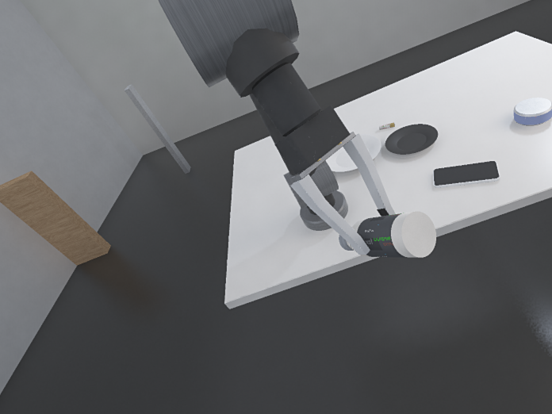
Prompt: Kindly provide the distance between the bottle @ column 396, row 235 and point column 535, row 85. [inches] A rough figure will do. Answer in JSON.
Response: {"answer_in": 39}

Prompt: Going by depth from the camera, is the phone @ column 466, row 174 the nearer one relative to the plate @ column 411, row 139? Answer in JSON.
Response: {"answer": true}

Prompt: How much distance separates the camera from the bottle @ column 396, row 235? [inches] A rough figure will do. Answer in JSON.
Response: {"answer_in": 13}

Prompt: Camera-to-point column 535, row 85 range? [inches] A rough figure will do. Answer in JSON.
Response: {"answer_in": 39}

Prompt: What distance separates the can @ column 533, row 111 from the camera? [inches] A rough figure will do. Answer in JSON.
Response: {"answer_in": 34}

